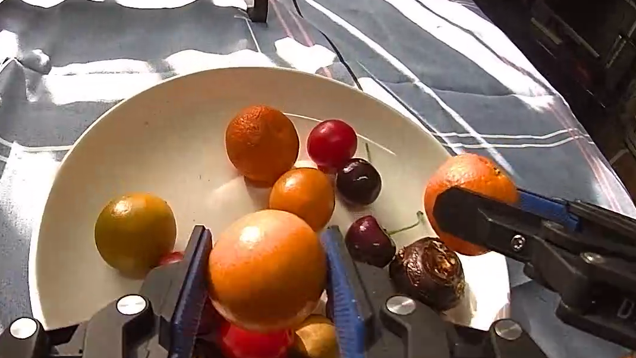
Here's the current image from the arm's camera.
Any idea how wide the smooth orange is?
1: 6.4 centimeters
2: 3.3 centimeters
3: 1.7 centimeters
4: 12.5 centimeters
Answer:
2
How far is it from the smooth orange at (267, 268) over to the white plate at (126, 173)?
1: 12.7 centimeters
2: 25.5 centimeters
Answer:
1
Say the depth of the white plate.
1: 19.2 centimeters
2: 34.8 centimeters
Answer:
1
